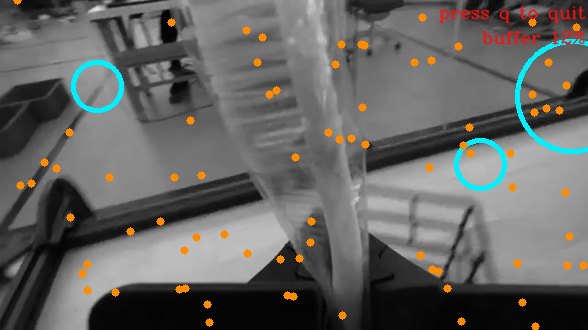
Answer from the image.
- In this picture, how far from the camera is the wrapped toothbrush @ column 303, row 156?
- The wrapped toothbrush @ column 303, row 156 has a depth from the camera of 7 cm.
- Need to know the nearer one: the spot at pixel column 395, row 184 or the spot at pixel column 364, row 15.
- Of the spot at pixel column 395, row 184 and the spot at pixel column 364, row 15, the one in front from the camera's view is the spot at pixel column 395, row 184.
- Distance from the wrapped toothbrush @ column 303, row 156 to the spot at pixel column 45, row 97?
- Measured in 3D, the distance from the spot at pixel column 45, row 97 to the wrapped toothbrush @ column 303, row 156 is 329 cm.
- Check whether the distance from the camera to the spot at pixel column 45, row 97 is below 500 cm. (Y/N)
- Y
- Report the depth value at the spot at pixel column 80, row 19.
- In camera coordinates, the spot at pixel column 80, row 19 has a depth of 511 cm.
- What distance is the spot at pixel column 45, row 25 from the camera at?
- From where the picture was taken, the spot at pixel column 45, row 25 is about 489 cm away.
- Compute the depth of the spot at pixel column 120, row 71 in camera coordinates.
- The z-distance from the camera to the spot at pixel column 120, row 71 is 220 cm.
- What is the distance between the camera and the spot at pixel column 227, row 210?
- From the viewpoint of this photo, the spot at pixel column 227, row 210 is 33 cm away.
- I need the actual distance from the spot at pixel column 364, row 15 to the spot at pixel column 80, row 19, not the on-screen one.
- The distance from the spot at pixel column 364, row 15 to the spot at pixel column 80, row 19 is 500 cm.
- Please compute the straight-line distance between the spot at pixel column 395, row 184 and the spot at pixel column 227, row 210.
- The distance separating the spot at pixel column 395, row 184 and the spot at pixel column 227, row 210 is roughly 19 cm.
